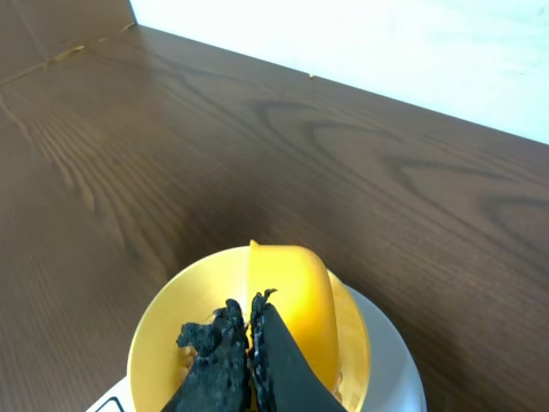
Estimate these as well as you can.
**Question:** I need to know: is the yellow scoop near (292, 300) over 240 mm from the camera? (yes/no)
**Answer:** No

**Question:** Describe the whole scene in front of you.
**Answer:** I see a dark brown wood-grain surface with a pale area beyond its far edge. Near the bottom is a round yellow container holding a brighter yellow, scoop-like object, with a grey rounded object behind it to the right. My dark gripper fingers, with ragged tips, extend over the container.

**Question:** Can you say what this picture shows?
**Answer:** My dark gripper fingers are reaching over a yellow bowl with a smooth, yellow scoop-like object in it, on a dark wood-grain surface.

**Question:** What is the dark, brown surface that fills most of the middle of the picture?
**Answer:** A wood-grain tabletop

